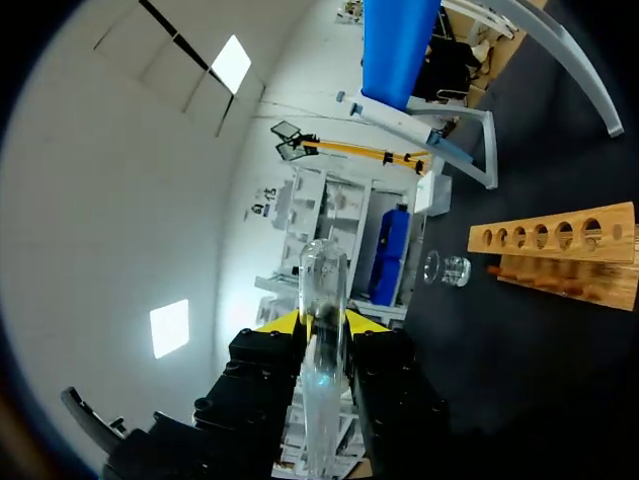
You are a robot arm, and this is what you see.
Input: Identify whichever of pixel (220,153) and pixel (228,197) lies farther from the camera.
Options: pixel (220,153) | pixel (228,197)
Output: pixel (228,197)
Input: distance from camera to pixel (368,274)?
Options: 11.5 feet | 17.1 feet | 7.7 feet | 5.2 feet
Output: 7.7 feet
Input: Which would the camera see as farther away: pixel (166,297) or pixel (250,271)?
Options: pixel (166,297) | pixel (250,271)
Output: pixel (250,271)
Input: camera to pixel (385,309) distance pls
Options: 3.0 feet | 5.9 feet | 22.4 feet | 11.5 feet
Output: 5.9 feet
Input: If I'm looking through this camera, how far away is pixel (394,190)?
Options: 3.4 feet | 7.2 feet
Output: 7.2 feet
